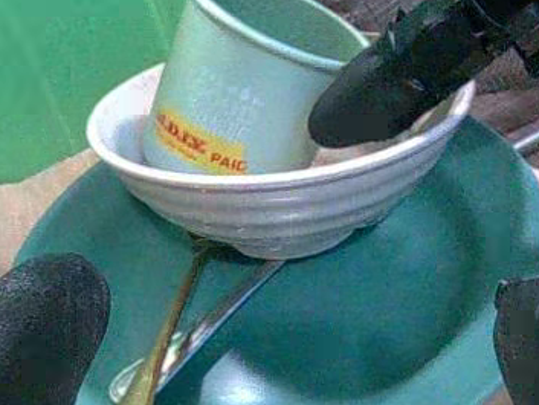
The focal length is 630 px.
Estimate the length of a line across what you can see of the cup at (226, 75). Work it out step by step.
Physical span ≈ 5.9 cm
Edges: (168, 60), (315, 100)
Span in pixels = √((315 - 168)² + (100 - 60)²) = 152 px
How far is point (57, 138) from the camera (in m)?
0.40
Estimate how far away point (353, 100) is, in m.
0.21
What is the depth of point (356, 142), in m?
0.23
